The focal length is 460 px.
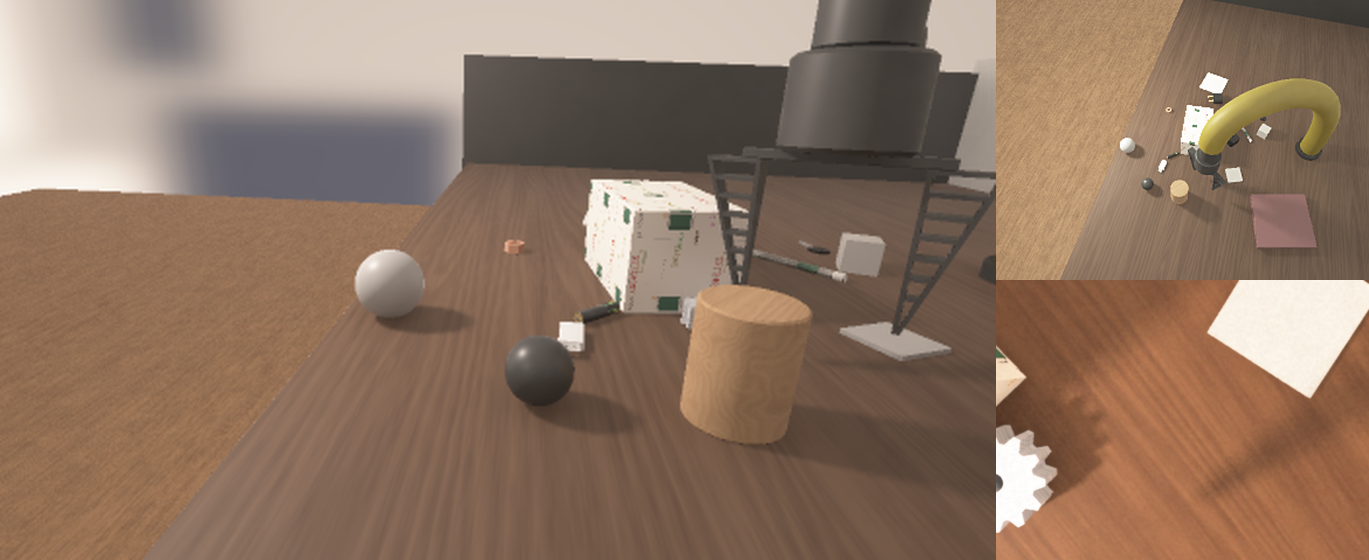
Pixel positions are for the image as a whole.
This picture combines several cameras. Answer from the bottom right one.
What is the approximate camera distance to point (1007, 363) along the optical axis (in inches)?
7.14

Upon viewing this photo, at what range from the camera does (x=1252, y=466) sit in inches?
7.67

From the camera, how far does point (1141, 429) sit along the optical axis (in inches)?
7.56

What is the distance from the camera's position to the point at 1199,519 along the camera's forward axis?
0.20m

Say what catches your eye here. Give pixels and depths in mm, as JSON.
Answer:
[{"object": "tile", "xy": [1293, 310], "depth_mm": 183}]

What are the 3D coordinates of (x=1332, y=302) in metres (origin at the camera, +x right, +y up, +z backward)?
(0.060, 0.047, -0.183)

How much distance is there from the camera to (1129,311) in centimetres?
18.6

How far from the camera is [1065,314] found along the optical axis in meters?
0.19

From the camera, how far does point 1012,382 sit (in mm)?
177

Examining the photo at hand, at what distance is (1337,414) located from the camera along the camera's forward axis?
193mm
